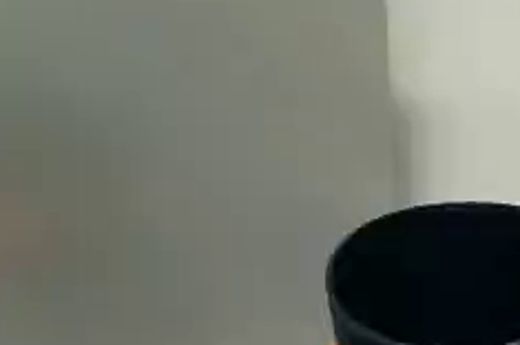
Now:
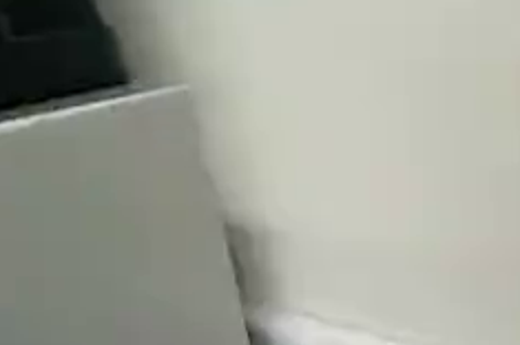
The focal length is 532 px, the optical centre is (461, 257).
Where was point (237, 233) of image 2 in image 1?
[382, 114]
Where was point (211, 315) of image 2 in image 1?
[368, 180]
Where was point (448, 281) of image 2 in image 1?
out of view
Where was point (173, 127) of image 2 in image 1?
out of view
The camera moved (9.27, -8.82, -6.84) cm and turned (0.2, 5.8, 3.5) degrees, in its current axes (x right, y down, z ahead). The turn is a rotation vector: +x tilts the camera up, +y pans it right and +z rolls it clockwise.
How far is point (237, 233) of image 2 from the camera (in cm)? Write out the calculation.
In image 1: (382, 114)
Lens distortion: small
Corrected for the turn = (382, 114) rotated by (-0.2, -5.8, -3.5) degrees = (317, 120)
Disparity in y = 120 − 233 = -113 px
Pixels from centre = 120 − 257 = -137 px
Depth = (focal length × move down − pixels from centre × move ahead) ÷ disparity = (532 × (-8.82) − (-137) × (-6.84)) ÷ (-113) = (-4692.24 − 937.08) ÷ (-113) = -5629.32 ÷ (-113) = 49.8 cm
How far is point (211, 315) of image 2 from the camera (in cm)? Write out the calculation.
In image 1: (368, 180)
Lens distortion: small
Corrected for the turn = (368, 180) rotated by (-0.2, -5.8, -3.5) degrees = (307, 188)
Disparity in y = 188 − 315 = -127 px
Pixels from centre = 188 − 257 = -69 px
Depth = (focal length × move down − pixels from centre × move ahead) ÷ disparity = (532 × (-8.82) − (-69) × (-6.84)) ÷ (-127) = (-4692.24 − 471.96) ÷ (-127) = -5164.2 ÷ (-127) = 40.7 cm
